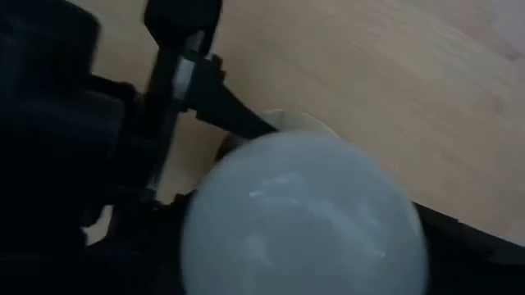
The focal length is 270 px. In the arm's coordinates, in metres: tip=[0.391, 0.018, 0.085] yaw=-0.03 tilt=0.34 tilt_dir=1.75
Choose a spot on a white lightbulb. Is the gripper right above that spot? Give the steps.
White lightbulb: pixel (301, 225)
Going straight down, the gripper lands at: (290, 194)
Gap right in the picture: about 0.002 m
Gap up in the picture: about 0.001 m
Picture right, in the arm's axes = (cos(yaw), sin(yaw)) = (cos(-0.03), sin(-0.03)) = (1.000, -0.030)
Picture up, in the arm's axes = (-sin(yaw), cos(yaw)) = (0.030, 1.000)
Move = gap right * picture right + gap up * picture up = 0.002 * (1.000, -0.030) + 0.001 * (0.030, 1.000) = (0.002, 0.001) m
Target = tip + move = (0.391, 0.018) + (0.002, 0.001) = (0.393, 0.019) m
Length of the move = sqrt(0.002^2 + 0.001^2) = 0.002 m
Lined up (within 0.02 m)? 0.002 < 0.02, so yes
